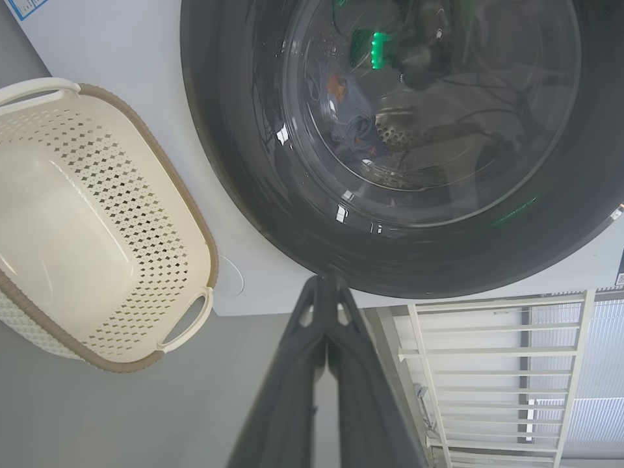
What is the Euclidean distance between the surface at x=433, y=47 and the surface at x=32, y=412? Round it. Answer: It's about 22 in.
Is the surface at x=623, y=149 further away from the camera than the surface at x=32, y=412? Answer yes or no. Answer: No.
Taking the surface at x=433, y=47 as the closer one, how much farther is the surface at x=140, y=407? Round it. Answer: The surface at x=140, y=407 is farther by 6 in.
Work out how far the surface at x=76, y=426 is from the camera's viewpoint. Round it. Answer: Its depth is about 15 in.
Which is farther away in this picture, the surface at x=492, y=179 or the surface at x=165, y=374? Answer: I'd go with the surface at x=165, y=374.
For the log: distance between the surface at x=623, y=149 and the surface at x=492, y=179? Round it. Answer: approx 4 in
